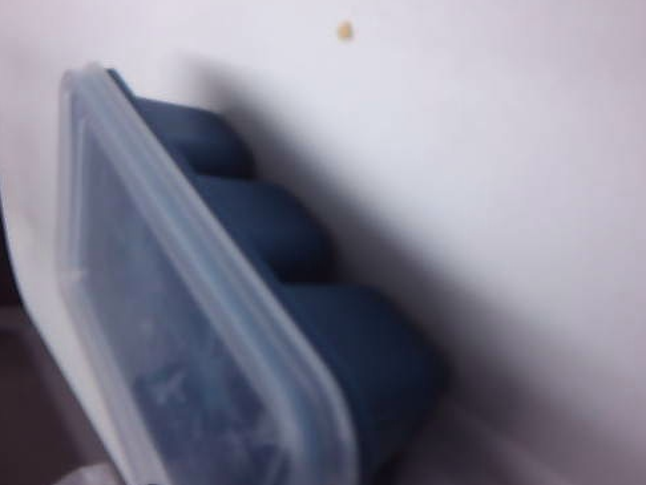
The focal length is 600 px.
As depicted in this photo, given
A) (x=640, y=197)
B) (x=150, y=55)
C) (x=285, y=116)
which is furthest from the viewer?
(x=150, y=55)

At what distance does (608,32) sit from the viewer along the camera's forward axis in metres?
0.077

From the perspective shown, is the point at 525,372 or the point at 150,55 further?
the point at 150,55

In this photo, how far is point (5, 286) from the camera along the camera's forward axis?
6.108 ft

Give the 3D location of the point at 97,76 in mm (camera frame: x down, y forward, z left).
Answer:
(-38, 139, 52)

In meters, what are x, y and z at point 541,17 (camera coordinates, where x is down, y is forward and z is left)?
(-0.030, 0.083, -0.029)

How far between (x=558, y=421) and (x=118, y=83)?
0.113 metres

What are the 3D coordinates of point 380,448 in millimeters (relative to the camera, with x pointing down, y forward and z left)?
(32, 92, -9)

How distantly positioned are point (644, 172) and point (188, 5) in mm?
127

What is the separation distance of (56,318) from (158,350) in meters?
0.289

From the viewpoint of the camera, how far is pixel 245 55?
144 mm

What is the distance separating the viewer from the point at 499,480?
0.104 metres

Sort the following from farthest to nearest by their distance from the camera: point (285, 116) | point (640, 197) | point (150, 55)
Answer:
point (150, 55), point (285, 116), point (640, 197)

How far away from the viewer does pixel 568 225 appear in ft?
0.281

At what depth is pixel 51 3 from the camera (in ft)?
0.859

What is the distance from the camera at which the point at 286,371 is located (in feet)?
0.292

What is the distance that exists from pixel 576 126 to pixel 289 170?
69 mm

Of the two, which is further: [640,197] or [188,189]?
[188,189]

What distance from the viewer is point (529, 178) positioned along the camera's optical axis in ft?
0.292

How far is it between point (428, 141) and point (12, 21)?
306mm

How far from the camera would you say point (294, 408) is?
0.282 feet

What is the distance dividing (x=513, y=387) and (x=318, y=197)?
5.6 cm

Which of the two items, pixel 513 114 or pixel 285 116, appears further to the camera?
pixel 285 116
